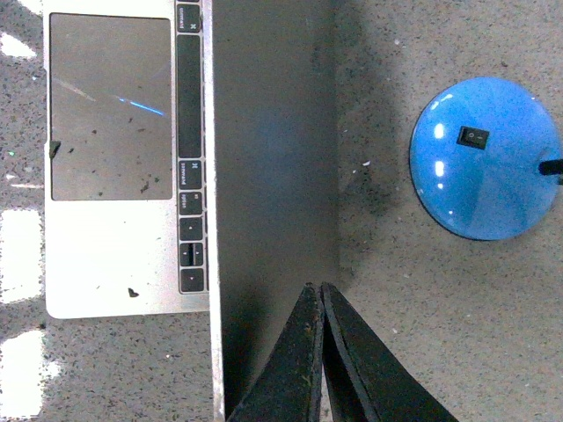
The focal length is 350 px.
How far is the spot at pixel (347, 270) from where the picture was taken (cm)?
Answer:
28.7 cm
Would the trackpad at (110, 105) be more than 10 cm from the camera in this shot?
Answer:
Yes
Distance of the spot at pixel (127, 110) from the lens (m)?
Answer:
0.260 m
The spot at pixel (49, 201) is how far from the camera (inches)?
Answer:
9.9 in
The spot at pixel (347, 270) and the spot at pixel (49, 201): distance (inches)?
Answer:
9.1 in
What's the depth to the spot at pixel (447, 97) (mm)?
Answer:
292 mm
